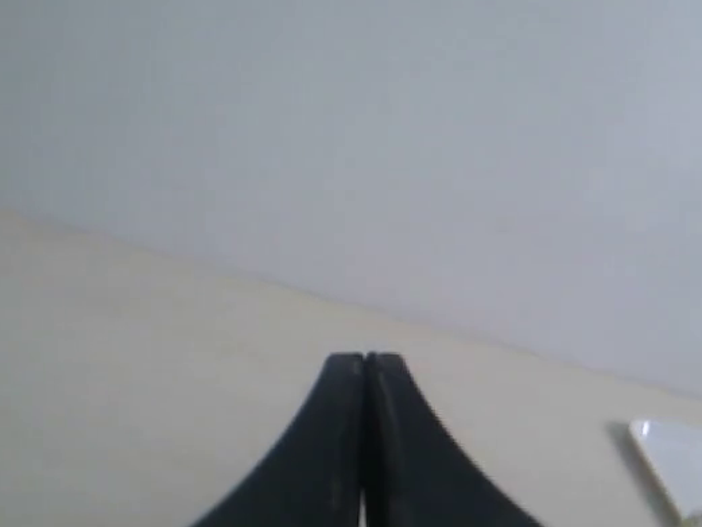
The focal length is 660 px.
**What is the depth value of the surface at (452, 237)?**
66.6 centimetres, roughly.

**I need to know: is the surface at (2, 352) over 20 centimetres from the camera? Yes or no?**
Yes

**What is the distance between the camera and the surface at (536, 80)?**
Approximately 59.1 centimetres.

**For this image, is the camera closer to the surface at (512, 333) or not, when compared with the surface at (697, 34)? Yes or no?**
No

